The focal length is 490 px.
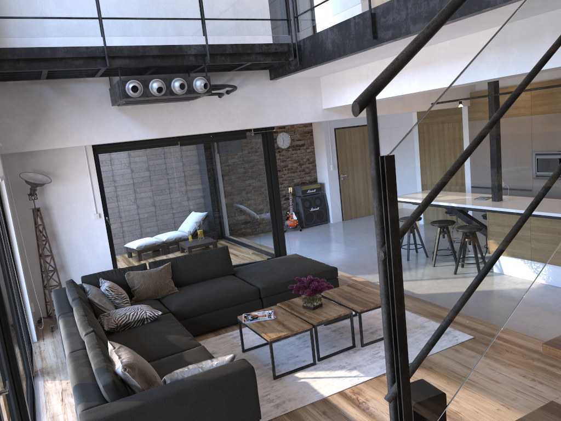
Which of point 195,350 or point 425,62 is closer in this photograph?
point 195,350

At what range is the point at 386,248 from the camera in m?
1.13

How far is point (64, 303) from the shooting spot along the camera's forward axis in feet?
15.1

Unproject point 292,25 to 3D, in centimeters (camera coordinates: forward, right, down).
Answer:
(731, 19, -290)

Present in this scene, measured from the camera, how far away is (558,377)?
3.50m

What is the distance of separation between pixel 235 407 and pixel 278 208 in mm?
4722

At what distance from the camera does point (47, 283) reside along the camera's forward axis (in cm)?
562

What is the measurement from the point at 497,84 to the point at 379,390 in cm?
286

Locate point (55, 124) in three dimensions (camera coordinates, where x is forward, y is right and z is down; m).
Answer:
(5.45, -2.53, -1.04)

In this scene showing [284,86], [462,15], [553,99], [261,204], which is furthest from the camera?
[261,204]

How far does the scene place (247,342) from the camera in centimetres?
465

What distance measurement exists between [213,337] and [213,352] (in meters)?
0.35

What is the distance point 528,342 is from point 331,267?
2.21 m

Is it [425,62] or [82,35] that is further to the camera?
[425,62]

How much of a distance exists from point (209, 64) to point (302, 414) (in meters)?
3.91

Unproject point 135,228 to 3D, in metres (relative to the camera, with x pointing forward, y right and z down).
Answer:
(7.12, -2.12, 0.16)

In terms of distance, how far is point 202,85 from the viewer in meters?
5.36

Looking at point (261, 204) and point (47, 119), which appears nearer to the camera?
point (47, 119)

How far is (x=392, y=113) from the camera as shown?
301 inches

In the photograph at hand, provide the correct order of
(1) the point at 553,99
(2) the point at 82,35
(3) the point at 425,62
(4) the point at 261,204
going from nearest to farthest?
(1) the point at 553,99 → (2) the point at 82,35 → (3) the point at 425,62 → (4) the point at 261,204

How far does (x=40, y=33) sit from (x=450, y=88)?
15.2 ft

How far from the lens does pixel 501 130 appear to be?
1.25 metres

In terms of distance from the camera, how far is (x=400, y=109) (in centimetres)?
772
